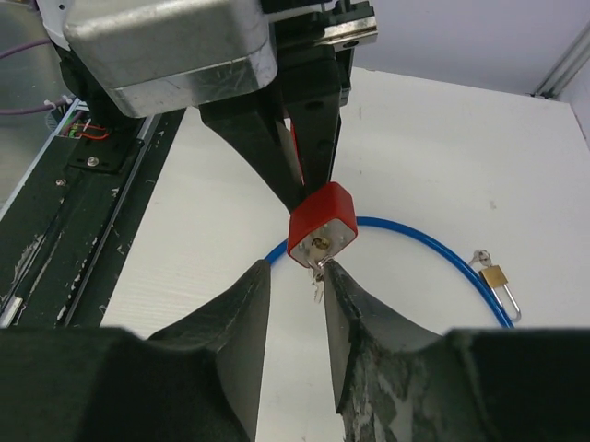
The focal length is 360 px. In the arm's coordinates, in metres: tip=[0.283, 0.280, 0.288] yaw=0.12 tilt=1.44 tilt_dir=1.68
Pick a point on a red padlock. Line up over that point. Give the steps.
Red padlock: pixel (323, 225)
Going straight down, the gripper lands at: (268, 381)
Error right in the picture ≈ 0.012 m
Error up in the picture ≈ 0.025 m
Picture right, in the arm's axes = (cos(yaw), sin(yaw)) = (cos(0.12), sin(0.12)) = (0.993, 0.120)
Picture up, in the arm's axes = (-sin(yaw), cos(yaw)) = (-0.120, 0.993)
Move = error right × picture right + error up × picture up = 0.012 × (0.993, 0.120) + 0.025 × (-0.120, 0.993) = (0.009, 0.026) m
Target = tip + move = (0.283, 0.280) + (0.009, 0.026) = (0.292, 0.306) m
Distance to move = √(0.009² + 0.026²) = 0.028 m
Lined up to begin with (within 0.02 m)? 0.028 ≥ 0.02, so no
